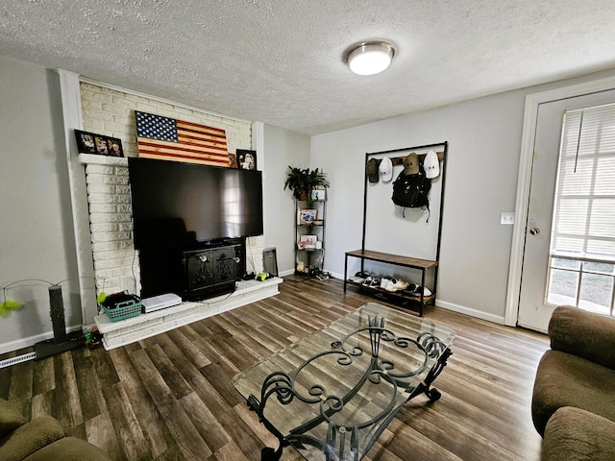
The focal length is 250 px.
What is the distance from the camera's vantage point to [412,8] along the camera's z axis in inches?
53.8

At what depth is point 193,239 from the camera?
2658mm

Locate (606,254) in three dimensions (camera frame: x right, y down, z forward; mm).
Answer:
(2401, 197, 2025)

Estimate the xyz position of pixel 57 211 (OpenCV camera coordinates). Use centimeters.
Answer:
(-216, -16, 218)

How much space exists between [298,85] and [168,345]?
258 cm

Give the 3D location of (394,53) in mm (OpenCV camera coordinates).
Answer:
(612, -1247, 1775)

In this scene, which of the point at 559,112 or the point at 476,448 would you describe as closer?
the point at 476,448

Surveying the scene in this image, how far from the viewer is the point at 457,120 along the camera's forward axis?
270 cm

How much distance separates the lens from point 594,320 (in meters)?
1.32

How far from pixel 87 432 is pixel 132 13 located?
2.30 metres

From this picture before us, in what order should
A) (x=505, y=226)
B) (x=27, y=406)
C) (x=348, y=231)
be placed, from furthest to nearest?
(x=348, y=231) → (x=505, y=226) → (x=27, y=406)

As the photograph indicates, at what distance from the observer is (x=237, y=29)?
1.56 m

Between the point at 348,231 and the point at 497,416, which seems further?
the point at 348,231

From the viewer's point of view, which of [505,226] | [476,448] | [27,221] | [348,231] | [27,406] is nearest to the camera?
[476,448]

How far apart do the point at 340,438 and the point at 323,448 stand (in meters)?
0.07

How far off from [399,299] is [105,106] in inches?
144

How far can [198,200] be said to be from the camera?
2664 millimetres

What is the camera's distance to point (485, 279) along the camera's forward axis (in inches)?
104

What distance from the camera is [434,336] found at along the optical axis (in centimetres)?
165

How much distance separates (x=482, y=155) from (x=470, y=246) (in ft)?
3.12

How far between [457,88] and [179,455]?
3.34 m

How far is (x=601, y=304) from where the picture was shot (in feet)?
6.79
